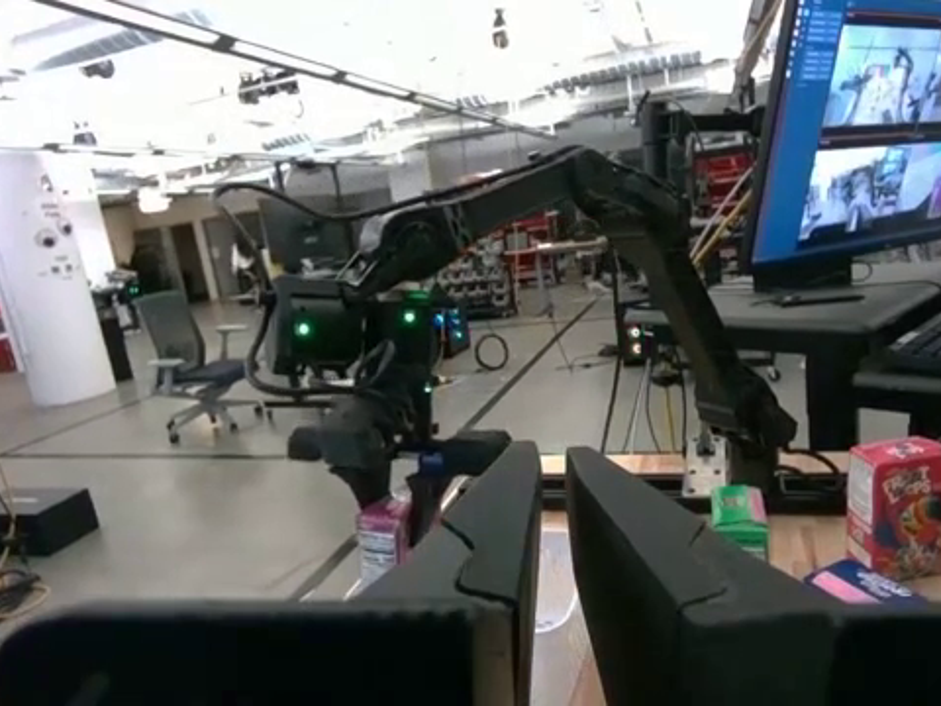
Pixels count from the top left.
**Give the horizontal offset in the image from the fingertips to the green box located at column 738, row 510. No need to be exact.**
right by 17 cm

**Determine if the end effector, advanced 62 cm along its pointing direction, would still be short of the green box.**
no

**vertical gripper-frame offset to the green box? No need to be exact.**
down by 22 cm

